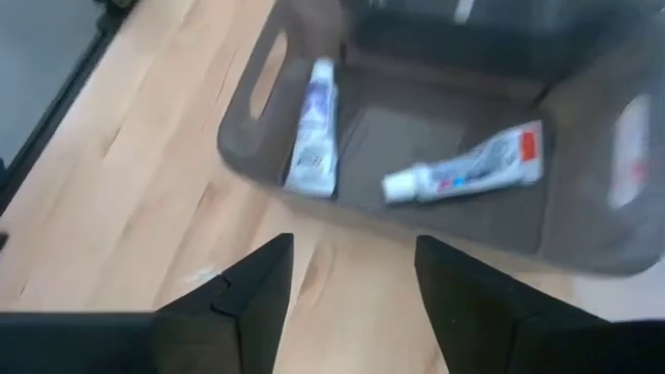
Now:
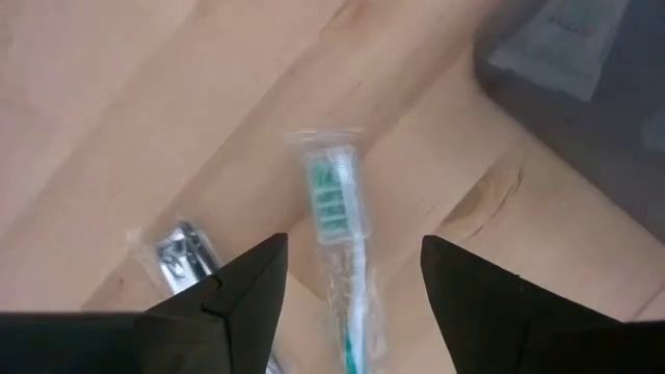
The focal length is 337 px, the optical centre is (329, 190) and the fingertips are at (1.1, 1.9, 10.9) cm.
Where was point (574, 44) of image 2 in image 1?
[314, 169]
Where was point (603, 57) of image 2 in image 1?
[334, 168]
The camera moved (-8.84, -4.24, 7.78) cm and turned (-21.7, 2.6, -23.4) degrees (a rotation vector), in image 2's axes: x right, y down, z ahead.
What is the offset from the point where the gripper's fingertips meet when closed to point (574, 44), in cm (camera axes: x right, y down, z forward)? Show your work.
In image 1: (314, 169)
Lens distortion: small
With the camera's turn undone = (314, 169) rotated by (21.7, -2.6, 23.4) degrees = (335, 26)
Shift in x = 335 − 574 = -239 px
Pixels from centre = 335 − 329 = 6 px
Depth = (focal length × move right − pixels from centre × move ahead) ÷ shift = (337 × (-8.84) − 6 × 7.78) ÷ (-239) = (-2979.08 − 46.68) ÷ (-239) = -3025.76 ÷ (-239) = 12.7 cm
Right of the camera ≈ 9.4 cm
Down from the camera ≈ -5.6 cm
Offset = (right, down, depth) − fingertips = (9.4, -5.6, 12.7) − (1.1, 1.9, 10.9) = (8.3, -7.5, 1.8) cm
Between the fingers? no
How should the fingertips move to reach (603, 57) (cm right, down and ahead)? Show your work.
In image 1: (334, 168)
Lens distortion: small
With the camera's turn undone = (334, 168) rotated by (21.7, -2.6, 23.4) degrees = (356, 35)
Shift in x = 356 − 603 = -247 px
Pixels from centre = 356 − 329 = 27 px
Depth = (focal length × move right − pixels from centre × move ahead) ÷ shift = (337 × (-8.84) − 27 × 7.78) ÷ (-247) = (-2979.08 − 210.06) ÷ (-247) = -3189.14 ÷ (-247) = 12.9 cm
Right of the camera = (x − centre x) × depth ÷ focal length = (603 − 329) × 12.9 ÷ 337 = 10.5 cm
Down from the camera = (y − centre y) × depth ÷ focal length = (57 − 190) × 12.9 ÷ 337 = -5.1 cm
Offset = (right, down, depth) − fingertips = (10.5, -5.1, 12.9) − (1.1, 1.9, 10.9) = (9.4, -7.0, 2.0) cm
Between the fingers? no
